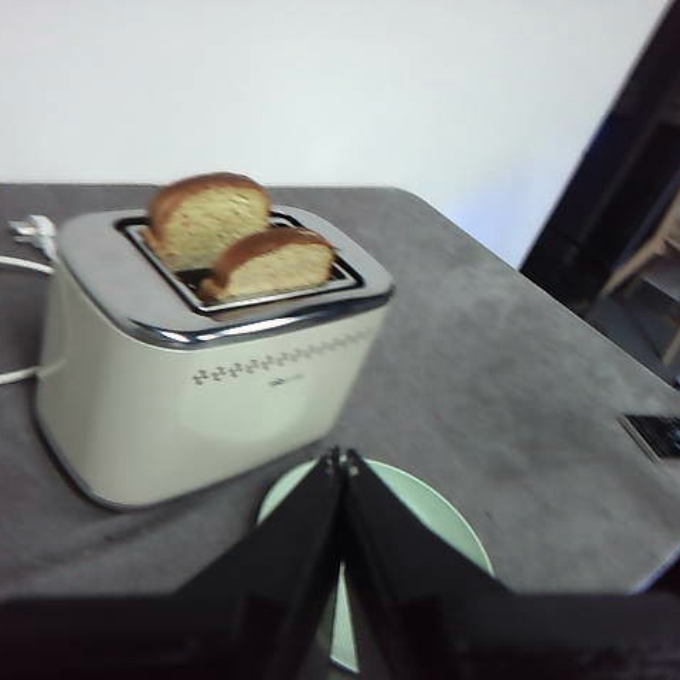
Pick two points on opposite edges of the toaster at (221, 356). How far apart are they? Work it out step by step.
Real size ≈ 25.0 cm
Endpoints: (41, 361), (367, 352)
Apparent size = sqrt((367 - 41)^2 + (361 - 352)^2) = 326 px
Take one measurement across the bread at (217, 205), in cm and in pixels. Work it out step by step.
Real size ≈ 9.3 cm
Endpoints: (154, 250), (254, 181)
Apparent size = sqrt((254 - 154)^2 + (250 - 181)^2) = 121 px
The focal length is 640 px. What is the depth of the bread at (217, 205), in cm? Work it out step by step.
Depth = focal length * real size / apparent size = 640 * 9.3 / 121 = 49.2 cm
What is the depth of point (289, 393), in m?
0.49
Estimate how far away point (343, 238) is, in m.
0.57
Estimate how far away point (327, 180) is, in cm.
116.0
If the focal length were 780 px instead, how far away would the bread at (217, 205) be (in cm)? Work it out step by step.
Depth = focal length * real size / apparent size = 780 * 9.3 / 121 = 60.0 cm
